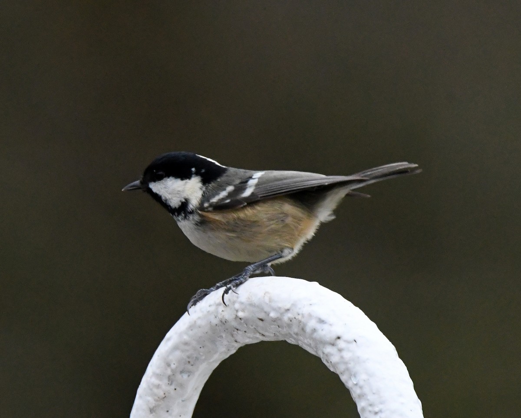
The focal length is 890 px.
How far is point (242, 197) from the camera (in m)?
0.318
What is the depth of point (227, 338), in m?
0.247
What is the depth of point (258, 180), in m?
0.326
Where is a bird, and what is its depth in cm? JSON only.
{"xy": [249, 207], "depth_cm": 31.7}
